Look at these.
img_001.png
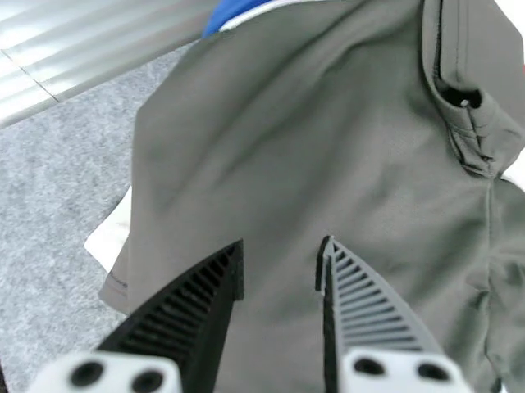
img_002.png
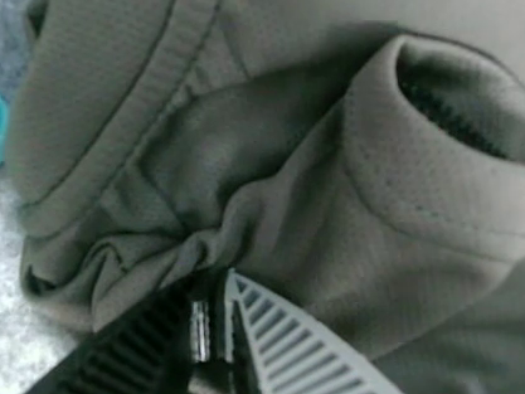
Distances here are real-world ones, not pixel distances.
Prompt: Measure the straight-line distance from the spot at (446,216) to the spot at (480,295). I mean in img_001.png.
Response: That's roughly 5.1 centimeters.

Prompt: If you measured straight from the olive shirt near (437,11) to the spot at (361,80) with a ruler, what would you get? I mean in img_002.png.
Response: Best guess: 1.9 centimeters.

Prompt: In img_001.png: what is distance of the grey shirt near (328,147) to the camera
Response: That's 23.0 centimeters.

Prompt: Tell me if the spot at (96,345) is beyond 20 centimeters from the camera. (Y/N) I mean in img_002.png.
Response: N.

